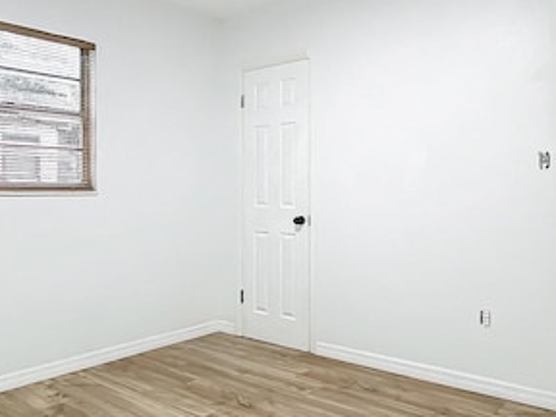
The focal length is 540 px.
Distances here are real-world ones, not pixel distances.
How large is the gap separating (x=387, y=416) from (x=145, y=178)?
7.84ft

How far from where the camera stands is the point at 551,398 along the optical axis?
9.61 feet

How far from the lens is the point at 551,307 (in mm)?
2935

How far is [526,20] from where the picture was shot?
2.96 metres

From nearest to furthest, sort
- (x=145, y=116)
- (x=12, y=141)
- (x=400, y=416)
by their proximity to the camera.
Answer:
(x=400, y=416) < (x=12, y=141) < (x=145, y=116)

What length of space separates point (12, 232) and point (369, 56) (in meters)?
2.56

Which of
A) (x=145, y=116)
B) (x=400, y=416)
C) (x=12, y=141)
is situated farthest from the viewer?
(x=145, y=116)

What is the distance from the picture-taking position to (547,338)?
295 centimetres

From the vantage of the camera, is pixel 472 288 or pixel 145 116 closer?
pixel 472 288

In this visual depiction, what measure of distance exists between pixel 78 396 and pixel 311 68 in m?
2.67

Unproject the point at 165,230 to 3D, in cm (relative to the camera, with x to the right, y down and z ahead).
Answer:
(-87, 16, 426)

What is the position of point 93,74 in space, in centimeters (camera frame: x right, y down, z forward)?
(-127, -94, 377)

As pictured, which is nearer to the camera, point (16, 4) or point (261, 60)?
point (16, 4)

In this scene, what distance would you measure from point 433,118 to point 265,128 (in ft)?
4.77

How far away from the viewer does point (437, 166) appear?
335 cm

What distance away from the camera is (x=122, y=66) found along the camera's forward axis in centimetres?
392

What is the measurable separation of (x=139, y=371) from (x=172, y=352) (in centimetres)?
45

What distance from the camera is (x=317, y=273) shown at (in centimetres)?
403

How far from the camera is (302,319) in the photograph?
13.6ft

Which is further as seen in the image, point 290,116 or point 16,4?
point 290,116

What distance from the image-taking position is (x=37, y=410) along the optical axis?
306 centimetres

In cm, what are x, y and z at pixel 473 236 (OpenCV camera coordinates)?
(118, 16, 322)

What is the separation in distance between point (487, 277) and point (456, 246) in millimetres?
255
